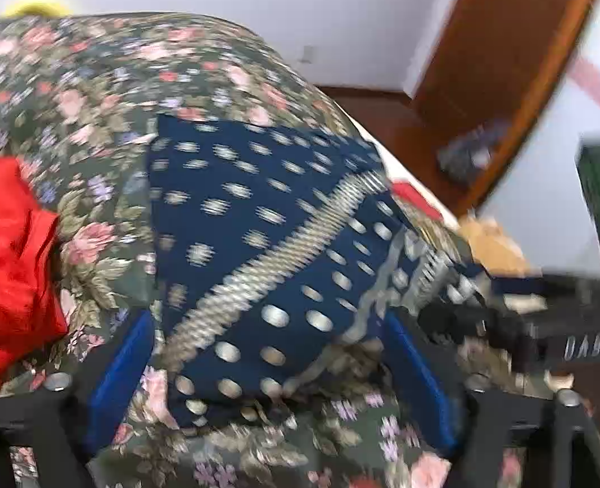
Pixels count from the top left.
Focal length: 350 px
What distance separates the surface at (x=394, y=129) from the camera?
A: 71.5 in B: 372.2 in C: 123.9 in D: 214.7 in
A

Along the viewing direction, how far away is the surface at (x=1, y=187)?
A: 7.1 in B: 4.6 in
A

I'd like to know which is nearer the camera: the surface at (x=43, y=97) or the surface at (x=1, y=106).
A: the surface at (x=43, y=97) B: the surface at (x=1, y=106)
B

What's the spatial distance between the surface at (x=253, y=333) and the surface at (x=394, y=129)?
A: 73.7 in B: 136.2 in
A

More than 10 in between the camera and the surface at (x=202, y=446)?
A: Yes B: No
B

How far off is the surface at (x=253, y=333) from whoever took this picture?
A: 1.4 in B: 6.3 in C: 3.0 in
B

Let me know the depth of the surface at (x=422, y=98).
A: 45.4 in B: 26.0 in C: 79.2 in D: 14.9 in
C

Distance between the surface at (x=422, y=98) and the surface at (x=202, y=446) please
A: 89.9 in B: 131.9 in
A

